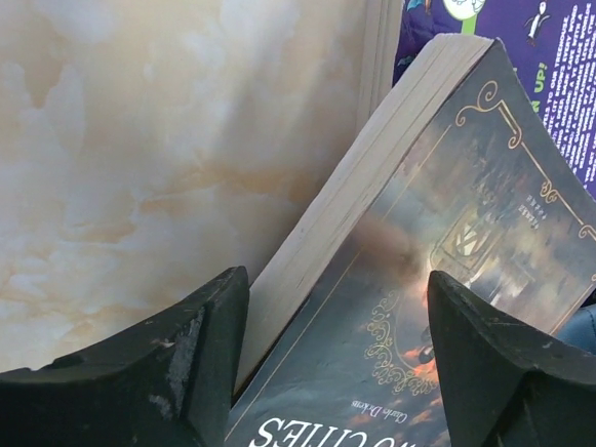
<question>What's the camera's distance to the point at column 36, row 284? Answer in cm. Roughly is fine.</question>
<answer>About 14 cm</answer>
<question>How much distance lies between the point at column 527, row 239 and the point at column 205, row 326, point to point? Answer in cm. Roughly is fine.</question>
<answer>About 13 cm</answer>
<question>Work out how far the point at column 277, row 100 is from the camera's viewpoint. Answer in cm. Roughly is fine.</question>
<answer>About 16 cm</answer>
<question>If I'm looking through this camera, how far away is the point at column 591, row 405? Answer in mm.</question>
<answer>About 49 mm</answer>
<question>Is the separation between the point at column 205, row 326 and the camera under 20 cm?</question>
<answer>Yes</answer>
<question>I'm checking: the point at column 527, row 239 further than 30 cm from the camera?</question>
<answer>No</answer>
